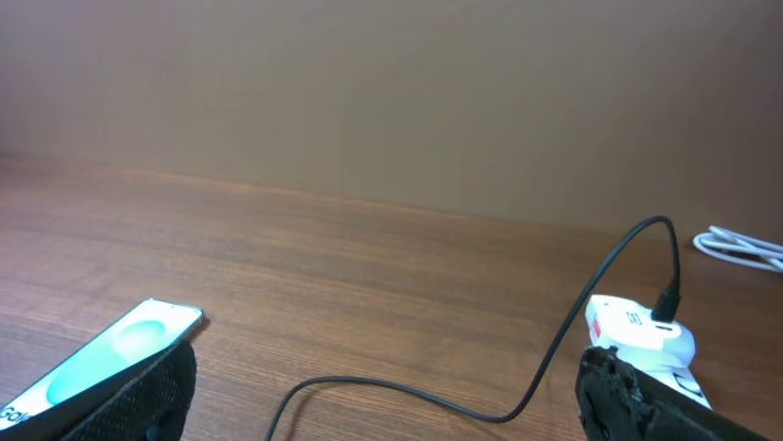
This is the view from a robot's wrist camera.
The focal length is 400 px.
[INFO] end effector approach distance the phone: 21.0 cm
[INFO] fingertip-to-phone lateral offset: Left by 20.6 cm
